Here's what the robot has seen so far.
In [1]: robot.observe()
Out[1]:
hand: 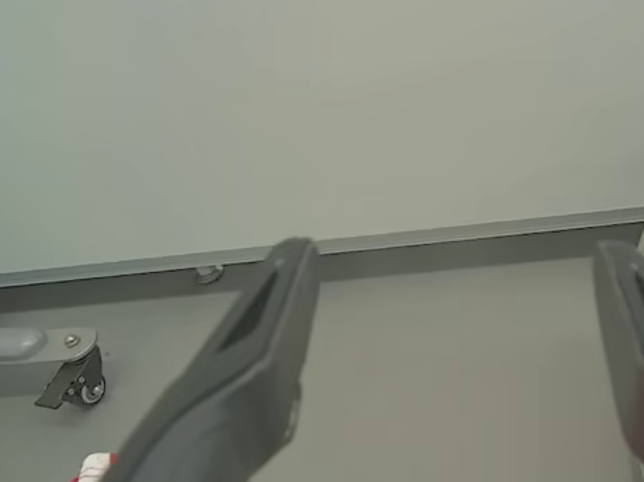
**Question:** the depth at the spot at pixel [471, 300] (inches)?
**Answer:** 30.2 inches

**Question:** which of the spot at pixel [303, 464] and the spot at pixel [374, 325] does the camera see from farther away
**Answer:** The spot at pixel [374, 325]

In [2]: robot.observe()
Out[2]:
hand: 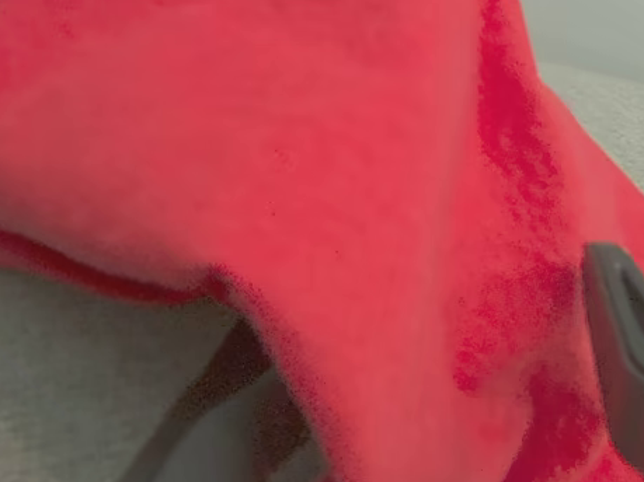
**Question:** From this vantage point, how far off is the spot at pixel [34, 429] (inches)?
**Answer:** 5.3 inches

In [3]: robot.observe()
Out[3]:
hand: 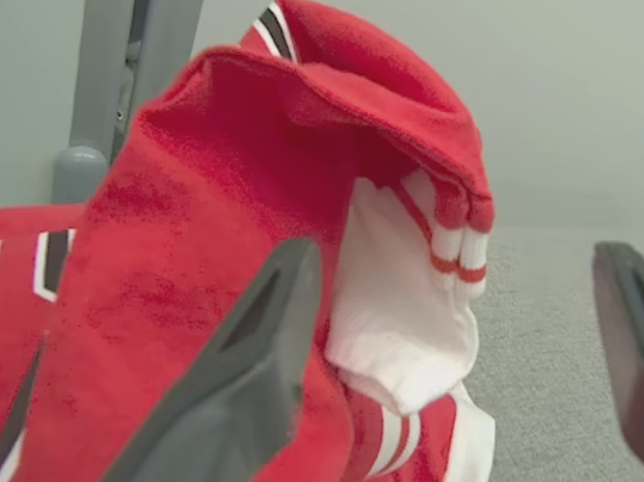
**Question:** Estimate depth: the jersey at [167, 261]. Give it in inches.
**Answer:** 5.6 inches

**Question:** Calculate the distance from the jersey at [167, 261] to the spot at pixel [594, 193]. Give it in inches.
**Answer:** 33.1 inches

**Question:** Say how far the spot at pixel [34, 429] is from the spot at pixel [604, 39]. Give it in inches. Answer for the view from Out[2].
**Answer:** 27.2 inches

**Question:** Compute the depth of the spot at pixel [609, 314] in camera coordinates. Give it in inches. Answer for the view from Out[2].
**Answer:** 3.4 inches

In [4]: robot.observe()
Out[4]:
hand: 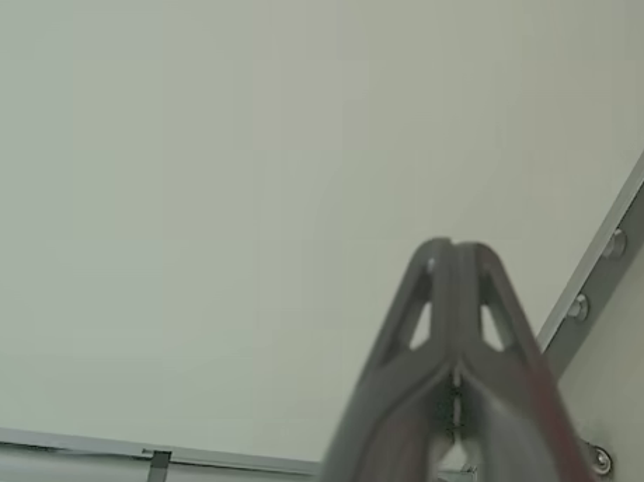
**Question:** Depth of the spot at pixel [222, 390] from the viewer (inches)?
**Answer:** 33.9 inches

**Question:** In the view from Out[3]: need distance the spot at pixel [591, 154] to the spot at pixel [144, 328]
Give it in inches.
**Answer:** 31.4 inches

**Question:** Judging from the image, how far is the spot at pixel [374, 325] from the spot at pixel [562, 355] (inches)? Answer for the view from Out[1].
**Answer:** 8.3 inches

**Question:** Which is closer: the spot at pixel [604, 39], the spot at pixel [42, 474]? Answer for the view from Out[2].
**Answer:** The spot at pixel [42, 474]

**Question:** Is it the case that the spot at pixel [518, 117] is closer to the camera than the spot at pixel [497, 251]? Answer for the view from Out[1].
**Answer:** Yes

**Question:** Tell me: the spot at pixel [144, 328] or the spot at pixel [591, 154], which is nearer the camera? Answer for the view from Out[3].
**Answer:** The spot at pixel [144, 328]

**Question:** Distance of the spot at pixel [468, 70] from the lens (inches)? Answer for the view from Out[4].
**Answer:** 24.8 inches

